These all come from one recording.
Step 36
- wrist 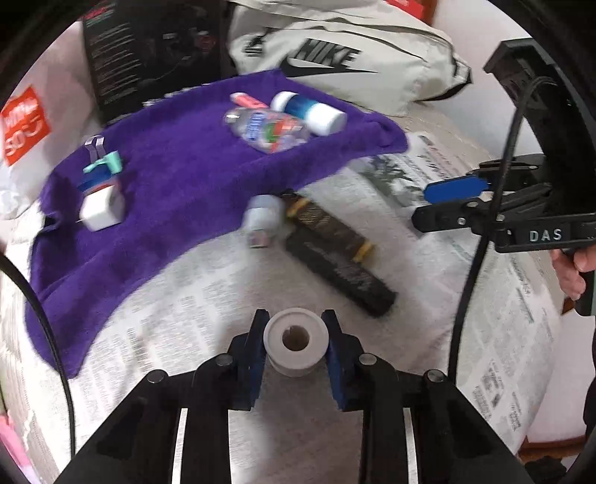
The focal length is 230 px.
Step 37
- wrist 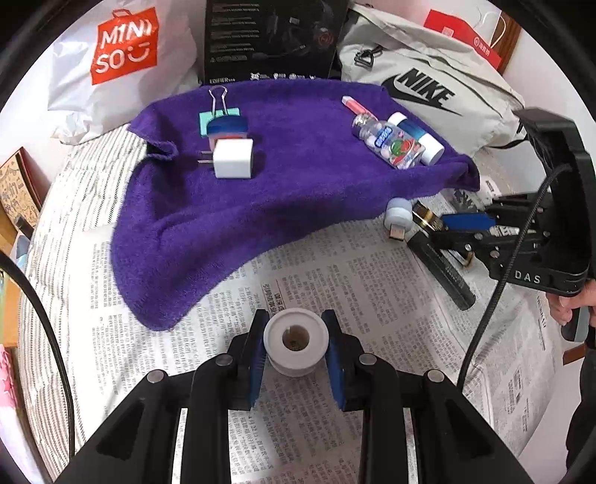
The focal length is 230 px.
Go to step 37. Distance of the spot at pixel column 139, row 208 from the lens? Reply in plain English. The range from the camera to the spot at pixel column 139, row 208 is 10.8 cm.
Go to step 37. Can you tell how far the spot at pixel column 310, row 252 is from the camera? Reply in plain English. The distance from the camera to the spot at pixel column 310, row 252 comes out to 15.7 cm.
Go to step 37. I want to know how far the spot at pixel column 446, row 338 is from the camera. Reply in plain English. Relative to the camera, the spot at pixel column 446, row 338 sits at a depth of 13.6 cm.
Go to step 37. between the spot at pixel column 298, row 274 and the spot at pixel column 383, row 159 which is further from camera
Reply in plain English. Of the spot at pixel column 298, row 274 and the spot at pixel column 383, row 159, the one farther from the camera is the spot at pixel column 383, row 159.
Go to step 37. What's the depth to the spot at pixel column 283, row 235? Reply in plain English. The distance between the lens and the spot at pixel column 283, row 235 is 14.8 cm.
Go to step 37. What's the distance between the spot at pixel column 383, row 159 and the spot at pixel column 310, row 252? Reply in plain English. The Euclidean distance from the spot at pixel column 383, row 159 to the spot at pixel column 310, row 252 measures 14.5 cm.
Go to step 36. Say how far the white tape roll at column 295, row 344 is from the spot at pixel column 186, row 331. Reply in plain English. Measured point to point, the white tape roll at column 295, row 344 and the spot at pixel column 186, row 331 are 6.8 cm apart.
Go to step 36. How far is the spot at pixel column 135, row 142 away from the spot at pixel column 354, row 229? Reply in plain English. As the crow flies, the spot at pixel column 135, row 142 to the spot at pixel column 354, row 229 is 27.0 cm.
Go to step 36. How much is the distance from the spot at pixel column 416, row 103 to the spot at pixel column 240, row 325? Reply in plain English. In the real scene, the spot at pixel column 416, row 103 and the spot at pixel column 240, row 325 are separated by 54.9 cm, point to point.
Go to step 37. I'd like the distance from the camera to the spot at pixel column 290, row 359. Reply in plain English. The depth of the spot at pixel column 290, row 359 is 8.9 cm.
